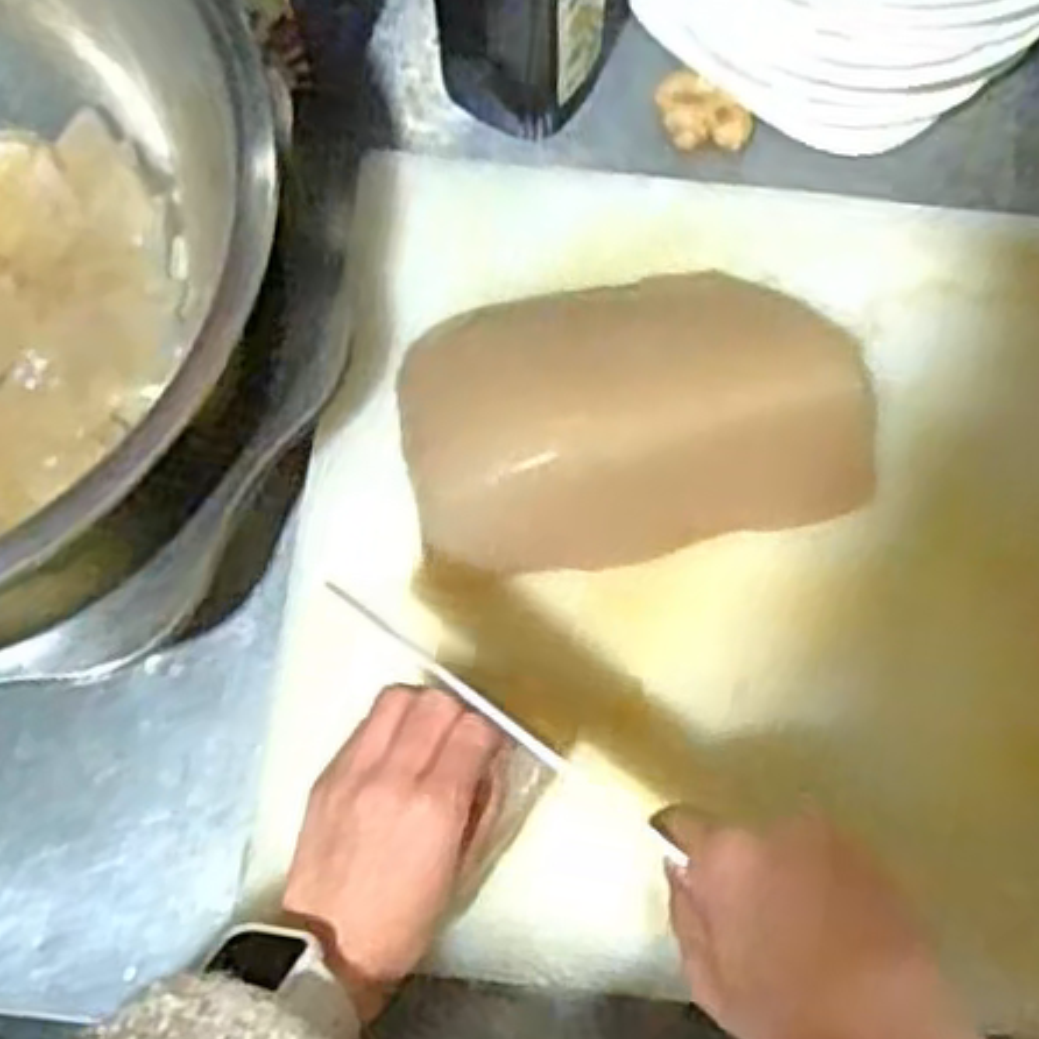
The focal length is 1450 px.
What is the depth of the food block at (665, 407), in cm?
65.7
